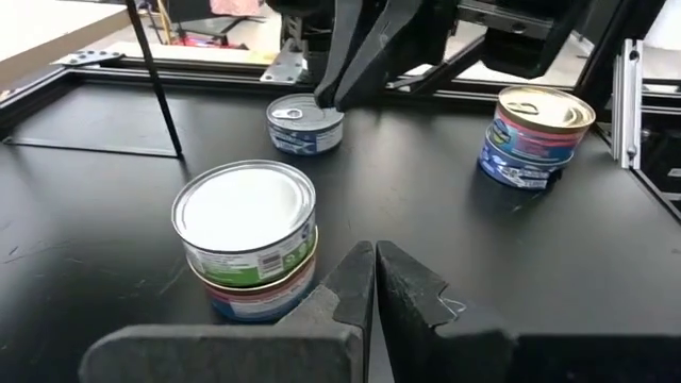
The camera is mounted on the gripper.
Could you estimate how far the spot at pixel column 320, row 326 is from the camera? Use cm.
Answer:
5.7 cm from the camera.
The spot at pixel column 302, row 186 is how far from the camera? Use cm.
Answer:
About 22.2 cm from the camera.
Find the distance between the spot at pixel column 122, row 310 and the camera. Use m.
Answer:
It's 0.233 m away.
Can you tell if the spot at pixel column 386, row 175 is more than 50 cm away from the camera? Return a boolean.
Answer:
false
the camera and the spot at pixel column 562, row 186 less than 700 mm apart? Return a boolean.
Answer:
true
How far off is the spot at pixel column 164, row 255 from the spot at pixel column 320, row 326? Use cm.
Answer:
My estimate is 25.4 cm.
